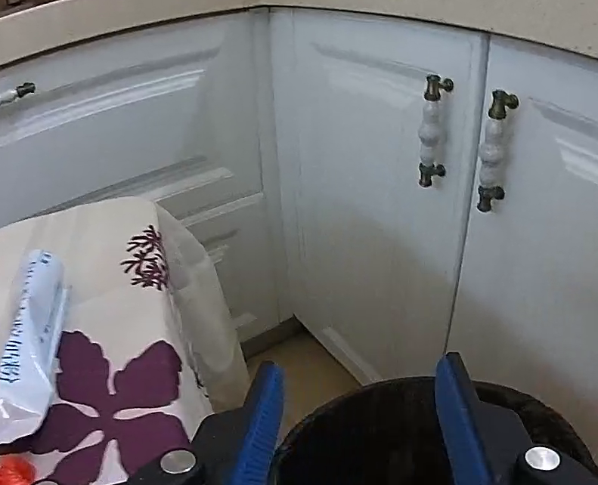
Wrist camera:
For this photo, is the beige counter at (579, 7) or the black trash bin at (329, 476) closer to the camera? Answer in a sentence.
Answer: Of the beige counter at (579, 7) and the black trash bin at (329, 476), the lower depth value goes to the beige counter.
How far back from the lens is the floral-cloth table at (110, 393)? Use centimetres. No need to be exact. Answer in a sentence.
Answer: The camera sees the floral-cloth table at (110, 393) at a depth of 20 centimetres.
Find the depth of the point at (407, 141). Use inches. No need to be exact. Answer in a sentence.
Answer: The point at (407, 141) has a depth from the camera of 20 inches.
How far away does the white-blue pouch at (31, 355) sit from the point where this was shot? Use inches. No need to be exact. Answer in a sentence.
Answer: Relative to the camera, the white-blue pouch at (31, 355) sits at a depth of 7 inches.
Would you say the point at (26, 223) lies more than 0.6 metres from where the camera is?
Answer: No
